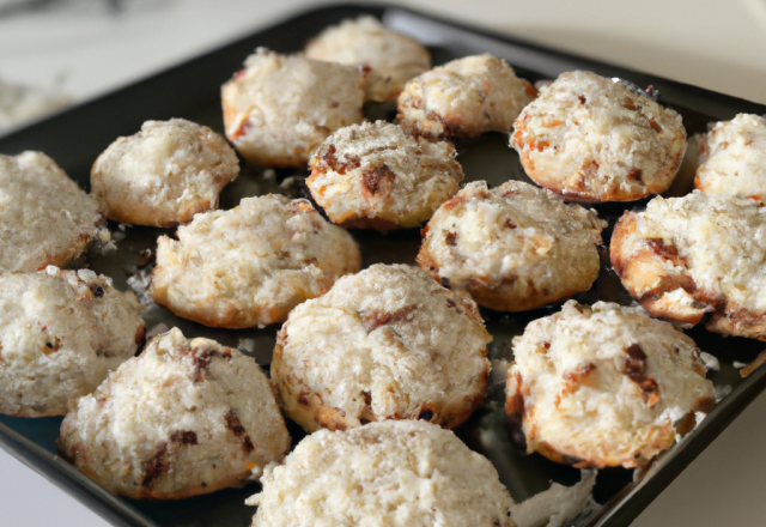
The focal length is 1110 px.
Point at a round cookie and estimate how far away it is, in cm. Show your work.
Location: (177, 422)
Opposite edges: (58, 443), (275, 405)
Apparent size = √((275 - 58)² + (443 - 405)²) = 220 px
Actual size ≈ 5.7 cm
Depth = focal length · actual size / apparent size = 1110 · 5.7 / 220 = 28.8 cm
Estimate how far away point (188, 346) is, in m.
0.295
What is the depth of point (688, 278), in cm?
31.7
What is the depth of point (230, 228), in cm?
33.8
